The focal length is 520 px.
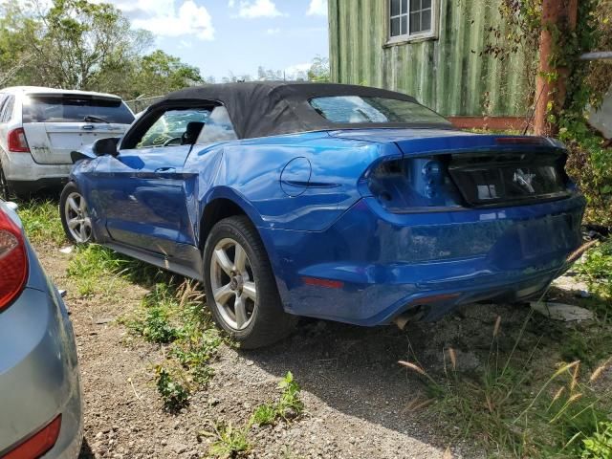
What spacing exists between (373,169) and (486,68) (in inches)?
258

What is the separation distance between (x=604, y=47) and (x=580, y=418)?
13.1 feet

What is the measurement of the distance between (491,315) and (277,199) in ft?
5.43

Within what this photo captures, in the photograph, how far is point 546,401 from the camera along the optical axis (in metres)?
2.40

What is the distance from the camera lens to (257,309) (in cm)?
281

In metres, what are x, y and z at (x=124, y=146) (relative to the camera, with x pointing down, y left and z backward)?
(-0.69, 1.51, -4.36)

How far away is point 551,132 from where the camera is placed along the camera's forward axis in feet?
15.3

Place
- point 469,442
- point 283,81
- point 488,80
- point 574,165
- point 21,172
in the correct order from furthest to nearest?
1. point 488,80
2. point 21,172
3. point 574,165
4. point 283,81
5. point 469,442

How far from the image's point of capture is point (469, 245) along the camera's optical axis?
2.31m

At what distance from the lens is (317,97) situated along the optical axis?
10.8 feet

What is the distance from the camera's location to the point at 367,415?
2.45m

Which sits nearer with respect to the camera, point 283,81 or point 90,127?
point 283,81

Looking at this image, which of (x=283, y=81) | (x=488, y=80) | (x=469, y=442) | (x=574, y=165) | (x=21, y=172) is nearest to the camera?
(x=469, y=442)

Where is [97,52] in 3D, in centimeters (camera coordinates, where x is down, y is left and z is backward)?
(-821, 967, -2416)

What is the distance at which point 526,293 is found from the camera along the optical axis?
2660 millimetres

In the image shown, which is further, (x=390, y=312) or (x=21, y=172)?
(x=21, y=172)

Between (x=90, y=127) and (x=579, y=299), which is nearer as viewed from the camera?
(x=579, y=299)

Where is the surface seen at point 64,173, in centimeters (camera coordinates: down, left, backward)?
(-73, 316, -684)

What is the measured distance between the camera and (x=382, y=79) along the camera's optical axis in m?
9.54

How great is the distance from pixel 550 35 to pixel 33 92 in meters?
6.23

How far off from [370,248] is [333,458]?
892 millimetres

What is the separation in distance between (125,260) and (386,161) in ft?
10.9

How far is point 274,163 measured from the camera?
267 centimetres
